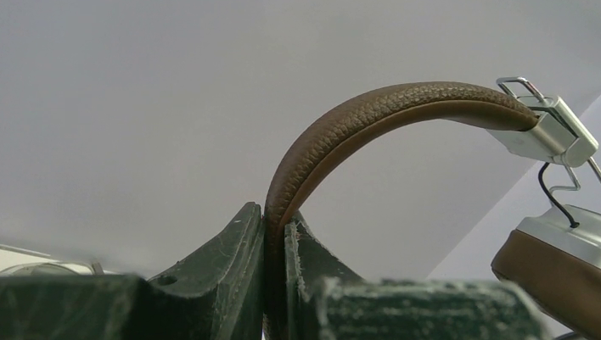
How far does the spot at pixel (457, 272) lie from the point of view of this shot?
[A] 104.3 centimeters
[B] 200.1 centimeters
A
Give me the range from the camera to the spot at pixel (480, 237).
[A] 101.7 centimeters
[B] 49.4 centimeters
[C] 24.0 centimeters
A
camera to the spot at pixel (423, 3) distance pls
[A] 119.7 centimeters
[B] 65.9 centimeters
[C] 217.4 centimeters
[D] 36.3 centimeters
B
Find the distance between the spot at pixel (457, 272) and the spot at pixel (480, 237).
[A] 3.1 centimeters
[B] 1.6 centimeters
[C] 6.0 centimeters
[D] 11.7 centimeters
D
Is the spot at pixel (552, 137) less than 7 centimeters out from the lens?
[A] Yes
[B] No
B
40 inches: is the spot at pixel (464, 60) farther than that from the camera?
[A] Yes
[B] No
B
